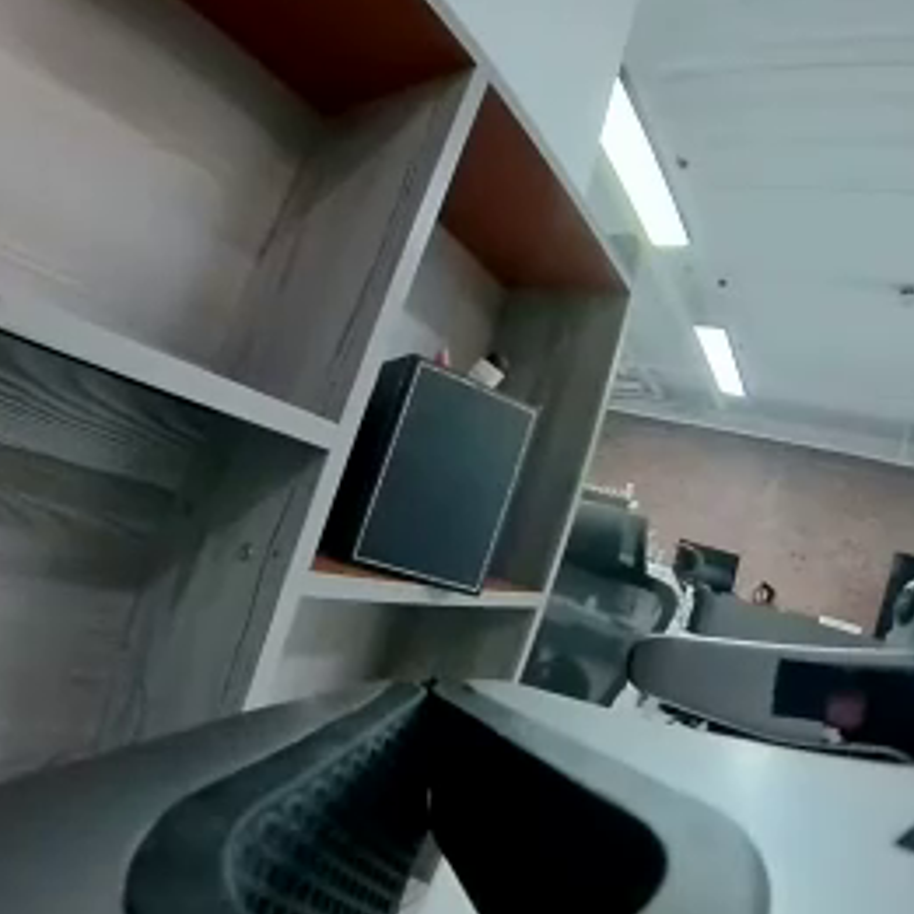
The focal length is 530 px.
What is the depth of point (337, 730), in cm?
8.3
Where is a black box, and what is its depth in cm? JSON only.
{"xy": [432, 471], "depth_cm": 28.4}
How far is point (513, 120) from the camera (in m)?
0.281
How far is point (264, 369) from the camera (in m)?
0.273
